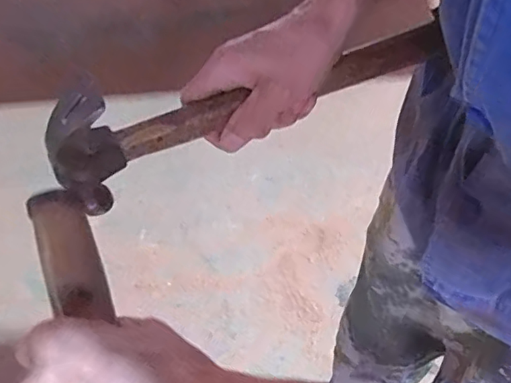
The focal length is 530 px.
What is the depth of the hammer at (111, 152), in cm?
39.3
